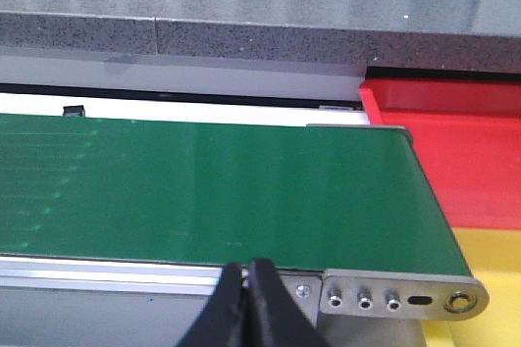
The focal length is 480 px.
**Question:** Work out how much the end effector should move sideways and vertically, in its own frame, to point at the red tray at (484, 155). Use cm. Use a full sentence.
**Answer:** In the gripper's own frame, pointing the fingers straight at the red tray at (484, 155) calls for a shift of 22.3 cm right and 8.2 cm down.

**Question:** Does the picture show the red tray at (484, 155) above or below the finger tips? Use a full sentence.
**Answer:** The red tray at (484, 155) appears above the finger tips in the picture.

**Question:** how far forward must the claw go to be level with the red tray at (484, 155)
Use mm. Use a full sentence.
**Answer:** Along the tool axis, the red tray at (484, 155) sits beyond the tool tip by 344 mm.

